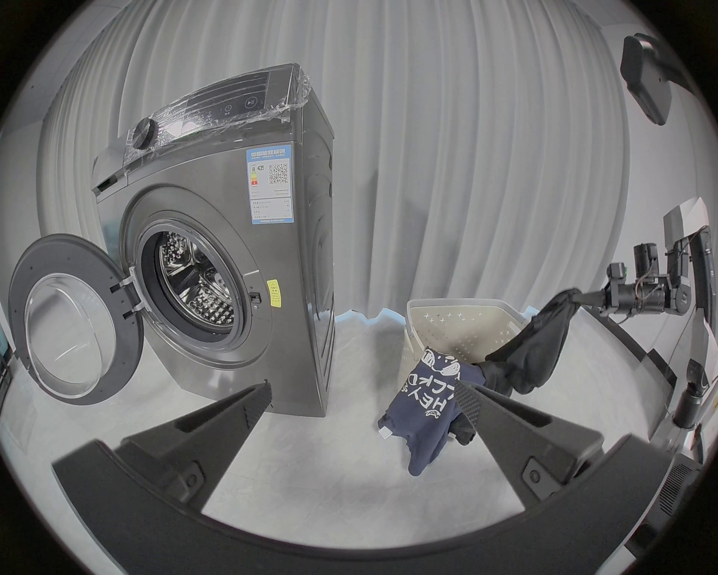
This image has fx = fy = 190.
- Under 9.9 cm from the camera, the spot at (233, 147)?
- no
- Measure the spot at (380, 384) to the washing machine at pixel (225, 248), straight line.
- about 66.5 cm
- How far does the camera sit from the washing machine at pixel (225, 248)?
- about 29.1 cm
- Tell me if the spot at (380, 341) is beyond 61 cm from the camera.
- yes
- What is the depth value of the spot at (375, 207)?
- about 74.5 cm
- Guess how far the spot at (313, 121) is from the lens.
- about 26.6 cm
